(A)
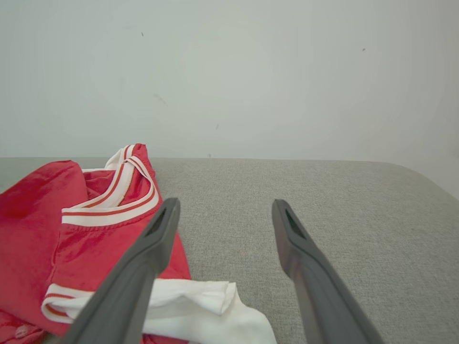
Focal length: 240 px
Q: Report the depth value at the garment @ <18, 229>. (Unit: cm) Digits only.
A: 22.1
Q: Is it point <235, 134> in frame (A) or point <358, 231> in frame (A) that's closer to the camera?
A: point <358, 231> in frame (A)
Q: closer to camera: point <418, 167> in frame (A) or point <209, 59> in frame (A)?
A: point <209, 59> in frame (A)
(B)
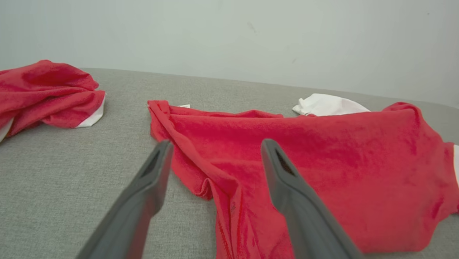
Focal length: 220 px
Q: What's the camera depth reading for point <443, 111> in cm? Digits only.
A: 46.1
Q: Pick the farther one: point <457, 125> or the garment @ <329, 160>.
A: point <457, 125>
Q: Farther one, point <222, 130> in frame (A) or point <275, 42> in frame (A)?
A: point <222, 130> in frame (A)
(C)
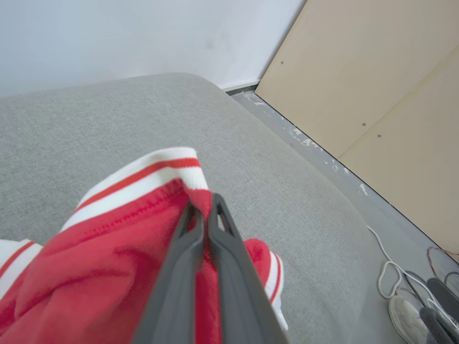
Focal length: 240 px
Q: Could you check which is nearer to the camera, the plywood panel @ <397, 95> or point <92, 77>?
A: point <92, 77>
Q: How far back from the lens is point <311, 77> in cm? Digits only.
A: 114.5
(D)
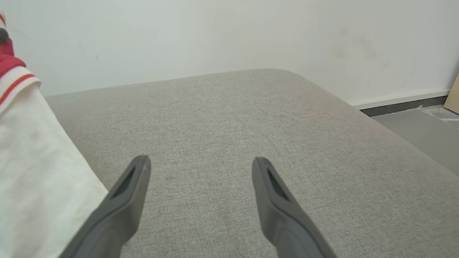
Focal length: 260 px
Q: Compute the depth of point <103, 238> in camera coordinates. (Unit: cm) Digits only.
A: 7.0
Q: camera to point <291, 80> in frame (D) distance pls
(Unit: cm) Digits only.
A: 47.8
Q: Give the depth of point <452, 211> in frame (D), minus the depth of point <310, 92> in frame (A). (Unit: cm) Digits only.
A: -39.1
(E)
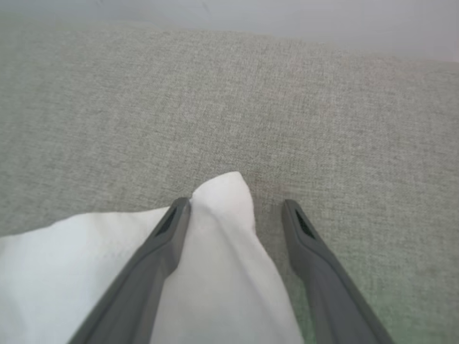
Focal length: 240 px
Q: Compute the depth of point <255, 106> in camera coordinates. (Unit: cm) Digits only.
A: 13.3
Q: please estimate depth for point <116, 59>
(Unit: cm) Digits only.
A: 15.7
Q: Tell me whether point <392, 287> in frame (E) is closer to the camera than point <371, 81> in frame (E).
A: Yes
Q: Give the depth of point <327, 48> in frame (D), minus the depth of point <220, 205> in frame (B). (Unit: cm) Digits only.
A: 65.0
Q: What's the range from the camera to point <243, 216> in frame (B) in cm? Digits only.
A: 18.3
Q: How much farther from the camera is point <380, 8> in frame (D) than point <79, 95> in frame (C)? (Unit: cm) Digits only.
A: 51.6
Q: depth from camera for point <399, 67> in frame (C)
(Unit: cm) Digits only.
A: 96.5
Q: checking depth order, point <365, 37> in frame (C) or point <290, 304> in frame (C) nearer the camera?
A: point <290, 304> in frame (C)
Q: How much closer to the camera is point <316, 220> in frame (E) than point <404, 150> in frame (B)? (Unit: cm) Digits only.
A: 17.4
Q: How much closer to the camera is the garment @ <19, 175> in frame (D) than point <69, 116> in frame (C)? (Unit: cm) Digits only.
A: 9.8
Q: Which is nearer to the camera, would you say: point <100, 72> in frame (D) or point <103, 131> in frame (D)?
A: point <103, 131> in frame (D)
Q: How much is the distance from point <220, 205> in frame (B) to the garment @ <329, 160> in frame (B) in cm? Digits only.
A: 14.7
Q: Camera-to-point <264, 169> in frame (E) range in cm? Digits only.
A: 11.7
